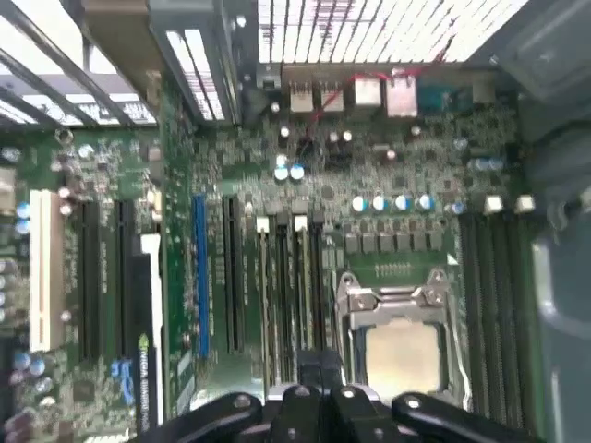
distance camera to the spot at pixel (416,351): 21.3 centimetres.
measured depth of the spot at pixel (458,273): 22.5 centimetres.
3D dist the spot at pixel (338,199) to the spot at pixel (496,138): 11.2 centimetres.
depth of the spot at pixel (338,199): 22.3 centimetres.
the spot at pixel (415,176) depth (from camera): 22.8 centimetres.
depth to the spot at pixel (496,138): 23.4 centimetres.
